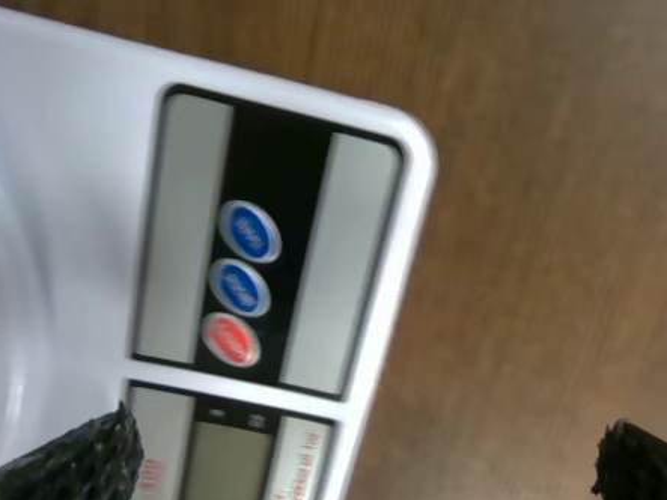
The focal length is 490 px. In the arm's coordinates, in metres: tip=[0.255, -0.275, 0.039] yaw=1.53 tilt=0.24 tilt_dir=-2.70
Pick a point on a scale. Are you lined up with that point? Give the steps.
Scale: at (161, 202)
Going straight down, the gripper lands at: (394, 351)
Gap right in the image ≈ -0.053 m
Gap up in the image ≈ 0.044 m
Image right, in the arm's axes = (cos(yaw), sin(yaw)) = (cos(1.53), sin(1.53)) = (0.041, 0.999)
Image up, in the arm's axes = (-sin(yaw), cos(yaw)) = (-0.999, 0.041)
Move = gap right × image right + gap up × image up = -0.053 × (0.041, 0.999) + 0.044 × (-0.999, 0.041) = (-0.046, -0.051) m
Target = tip + move = (0.255, -0.275) + (-0.046, -0.051) = (0.209, -0.326) m
Distance to move = √((-0.046)² + (-0.051)²) = 0.069 m
Lined up (within 0.02 m)? 0.069 ≥ 0.02, so no
